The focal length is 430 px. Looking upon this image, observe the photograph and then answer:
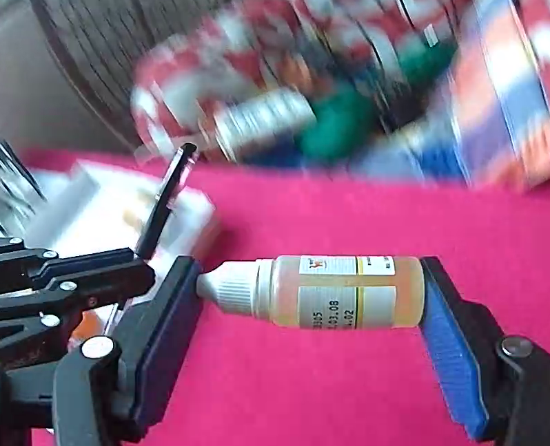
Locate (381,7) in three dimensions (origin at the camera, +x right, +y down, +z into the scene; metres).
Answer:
(0.190, -0.384, 0.674)

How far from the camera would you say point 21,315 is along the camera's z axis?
14.1 centimetres

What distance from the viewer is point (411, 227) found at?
409 millimetres

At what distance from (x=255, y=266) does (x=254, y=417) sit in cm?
27.1

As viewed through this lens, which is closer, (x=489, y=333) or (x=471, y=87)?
(x=489, y=333)

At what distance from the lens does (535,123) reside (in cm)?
34.5

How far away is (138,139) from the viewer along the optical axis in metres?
0.62

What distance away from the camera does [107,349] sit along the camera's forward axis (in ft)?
0.27

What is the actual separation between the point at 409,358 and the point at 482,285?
3.70 inches

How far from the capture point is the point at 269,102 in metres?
0.57

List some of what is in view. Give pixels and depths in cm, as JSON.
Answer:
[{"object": "smooth dropper bottle", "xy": [318, 291], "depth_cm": 10.6}]

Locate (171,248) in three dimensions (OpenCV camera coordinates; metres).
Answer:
(-0.118, 0.031, 0.481)

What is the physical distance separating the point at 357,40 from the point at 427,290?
70.5 centimetres

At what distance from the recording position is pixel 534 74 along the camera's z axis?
1.200ft

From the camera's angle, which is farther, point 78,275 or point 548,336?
point 548,336

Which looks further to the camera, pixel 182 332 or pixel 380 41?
pixel 380 41

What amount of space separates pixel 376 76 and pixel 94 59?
45.7 cm

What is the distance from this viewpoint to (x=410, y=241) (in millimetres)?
400
